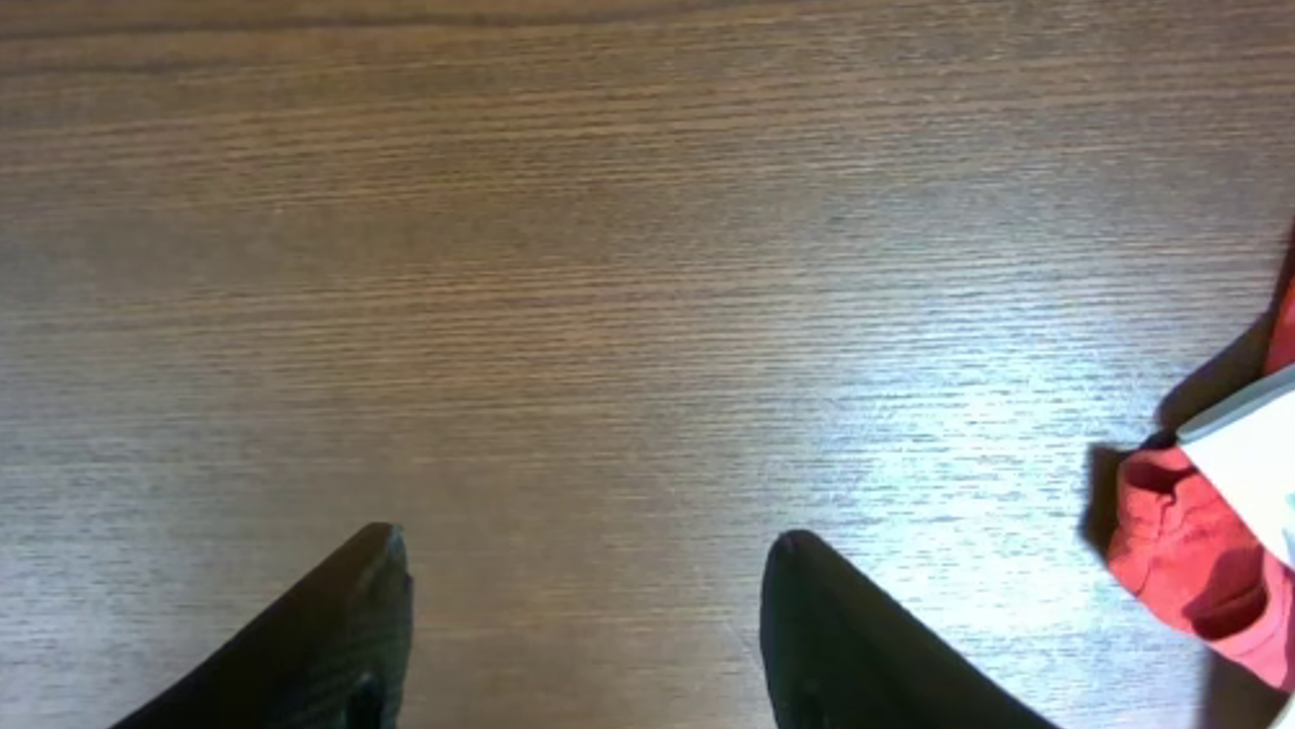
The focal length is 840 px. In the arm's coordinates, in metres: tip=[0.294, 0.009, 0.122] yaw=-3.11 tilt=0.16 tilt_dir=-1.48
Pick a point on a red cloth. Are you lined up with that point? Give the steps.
Red cloth: at (1192, 564)
Spot straight below the gripper: (592, 263)
Gap right in the image ≈ 0.168 m
Gap up in the image ≈ -0.081 m
Image right, in the arm's axes = (cos(yaw), sin(yaw)) = (cos(-3.11), sin(-3.11)) = (-1.000, -0.032)
Image up, in the arm's axes = (-sin(yaw), cos(yaw)) = (0.032, -1.000)
Move = gap right × image right + gap up × image up = 0.168 × (-1.000, -0.032) + (-0.081) × (0.032, -1.000) = (-0.171, 0.076) m
New position = tip + move = (0.294, 0.009) + (-0.171, 0.076) = (0.123, 0.085) m
Length of the move = √((-0.171)² + 0.076²) = 0.187 m
Lined up (within 0.02 m)? 0.187 ≥ 0.02, so no
